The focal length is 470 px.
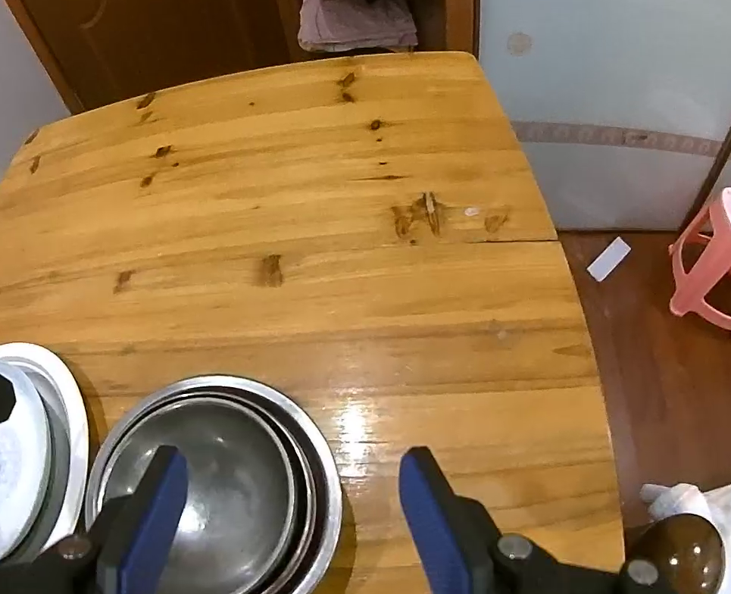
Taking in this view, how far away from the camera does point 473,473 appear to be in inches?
10.61

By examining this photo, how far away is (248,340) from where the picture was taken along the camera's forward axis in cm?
33.1

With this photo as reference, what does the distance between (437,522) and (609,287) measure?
1.22m

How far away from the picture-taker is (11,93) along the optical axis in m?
1.06

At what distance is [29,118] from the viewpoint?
1.17m

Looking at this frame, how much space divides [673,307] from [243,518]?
1260 mm

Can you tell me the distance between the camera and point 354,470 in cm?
27.5

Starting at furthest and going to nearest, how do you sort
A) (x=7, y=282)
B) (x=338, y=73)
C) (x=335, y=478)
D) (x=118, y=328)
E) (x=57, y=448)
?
(x=338, y=73) > (x=7, y=282) > (x=118, y=328) > (x=57, y=448) > (x=335, y=478)

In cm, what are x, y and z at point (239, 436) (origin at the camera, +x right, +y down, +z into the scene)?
(-6.2, 7.0, 22.0)

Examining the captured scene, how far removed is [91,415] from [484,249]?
1.101ft

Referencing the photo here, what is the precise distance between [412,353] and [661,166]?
1.09 meters

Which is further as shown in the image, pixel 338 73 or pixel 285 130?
pixel 338 73

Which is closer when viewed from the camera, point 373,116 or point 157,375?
point 157,375

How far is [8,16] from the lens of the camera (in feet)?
3.19

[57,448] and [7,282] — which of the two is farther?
[7,282]

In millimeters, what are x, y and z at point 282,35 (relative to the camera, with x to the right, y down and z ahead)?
(-235, -858, 1325)

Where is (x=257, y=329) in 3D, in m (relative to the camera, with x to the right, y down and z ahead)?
(-0.080, 0.024, 0.335)

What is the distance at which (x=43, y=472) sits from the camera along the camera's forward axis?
0.24 m

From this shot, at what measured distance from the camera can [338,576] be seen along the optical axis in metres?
0.24

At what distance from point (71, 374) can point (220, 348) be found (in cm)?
12.3

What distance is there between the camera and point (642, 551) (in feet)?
1.07

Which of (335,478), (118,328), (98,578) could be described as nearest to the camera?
(98,578)

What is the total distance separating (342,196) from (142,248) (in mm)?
189
